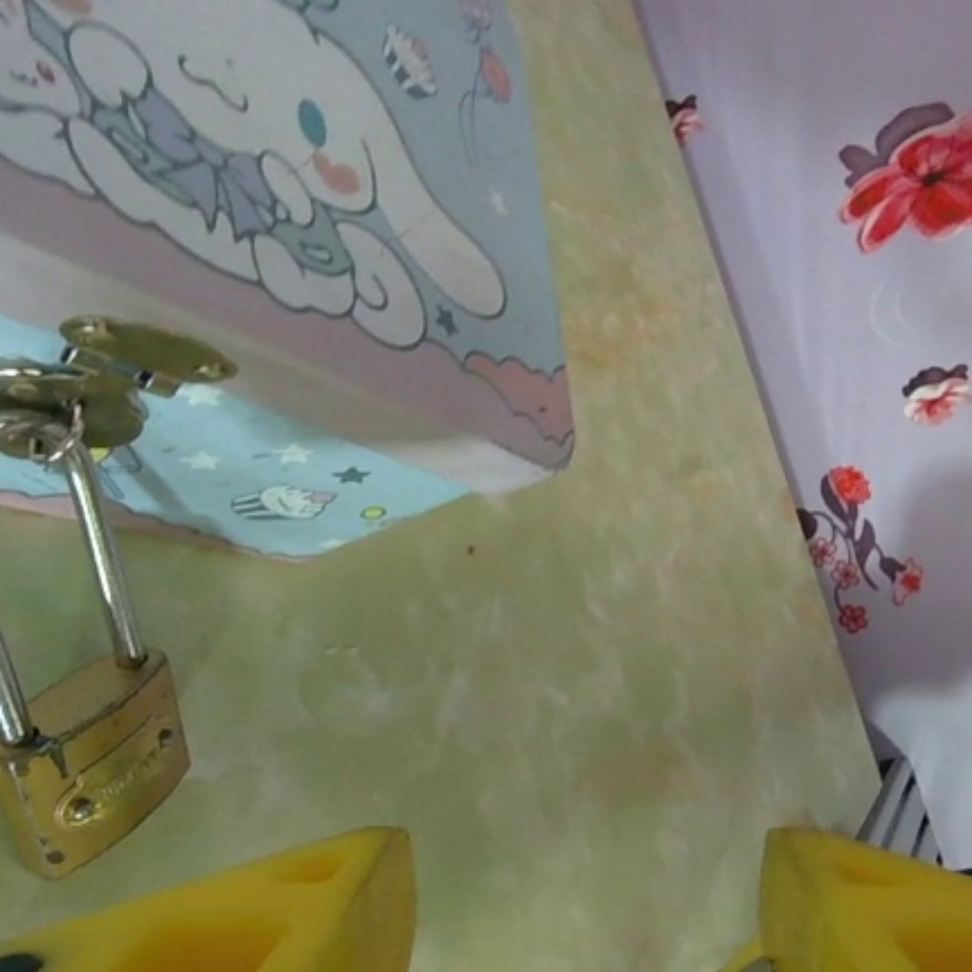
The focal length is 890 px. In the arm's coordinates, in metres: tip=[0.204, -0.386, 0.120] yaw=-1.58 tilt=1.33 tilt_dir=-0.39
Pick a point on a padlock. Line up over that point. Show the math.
Padlock: at (82, 766)
Going straight down, the gripper lands at: (53, 915)
Error right in the picture ≈ -0.013 m (as if seen from straight overhead; perspective puts the point's pixel right of the landing spot)
Error up in the picture ≈ 0.017 m
Picture right, in the arm's axes = (cos(yaw), sin(yaw)) = (cos(-1.58), sin(-1.58)) = (-0.009, -1.000)
Picture up, in the arm's axes = (-sin(yaw), cos(yaw)) = (1.000, -0.009)
Move = error right × picture right + error up × picture up = -0.013 × (-0.009, -1.000) + 0.017 × (1.000, -0.009) = (0.017, 0.013) m
Target = tip + move = (0.204, -0.386) + (0.017, 0.013) = (0.221, -0.373) m
Distance to move = √(0.017² + 0.013²) = 0.021 m
Already lined up (within 0.02 m)? 0.021 ≥ 0.02, so no
